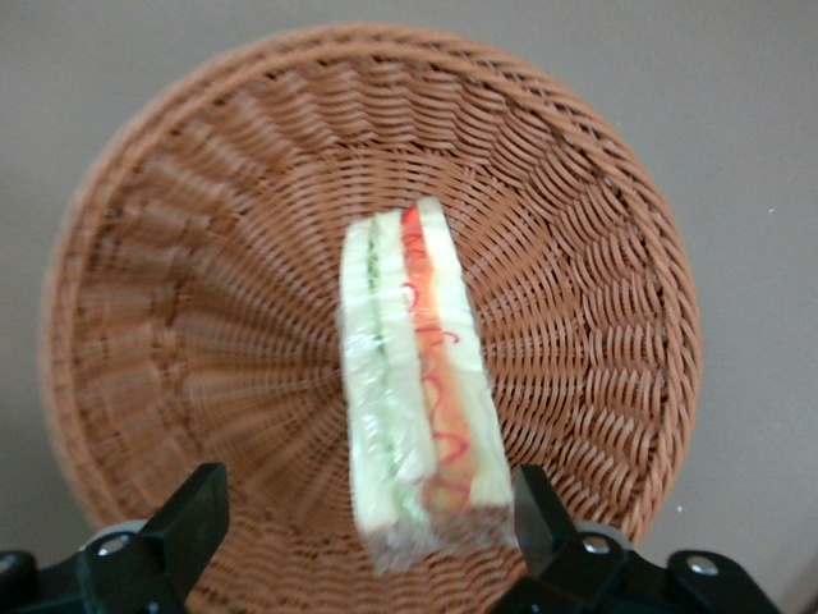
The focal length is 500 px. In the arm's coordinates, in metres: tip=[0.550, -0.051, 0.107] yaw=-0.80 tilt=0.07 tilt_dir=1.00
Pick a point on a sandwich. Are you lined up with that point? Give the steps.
Sandwich: pixel (412, 398)
Spot straight below the gripper: (375, 472)
Offset right in the picture ≈ 0.012 m
Offset up in the picture ≈ 0.024 m
Picture right, in the arm's axes = (cos(yaw), sin(yaw)) = (cos(-0.80), sin(-0.80)) = (0.697, -0.717)
Picture up, in the arm's axes = (-sin(yaw), cos(yaw)) = (0.717, 0.697)
Move = offset right × picture right + offset up × picture up = 0.012 × (0.697, -0.717) + 0.024 × (0.717, 0.697) = (0.026, 0.008) m
New position = tip + move = (0.550, -0.051) + (0.026, 0.008) = (0.576, -0.043) m
Distance to move = √(0.026² + 0.008²) = 0.027 m
Lined up (within 0.02 m)? 0.027 ≥ 0.02, so no
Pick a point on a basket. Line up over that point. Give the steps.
Basket: pixel (193, 256)
Spot straight below the gripper: (375, 472)
Offset right in the picture ≈ -0.099 m
Offset up in the picture ≈ 0.074 m
Picture right, in the arm's axes = (cos(yaw), sin(yaw)) = (cos(-0.80), sin(-0.80)) = (0.697, -0.717)
Picture up, in the arm's axes = (-sin(yaw), cos(yaw)) = (0.717, 0.697)
Move = offset right × picture right + offset up × picture up = -0.099 × (0.697, -0.717) + 0.074 × (0.717, 0.697) = (-0.016, 0.123) m
New position = tip + move = (0.550, -0.051) + (-0.016, 0.123) = (0.534, 0.072) m
Distance to move = √((-0.016)² + 0.123²) = 0.124 m
Lined up to begin with (within 0.02 m)? 0.124 ≥ 0.02, so no
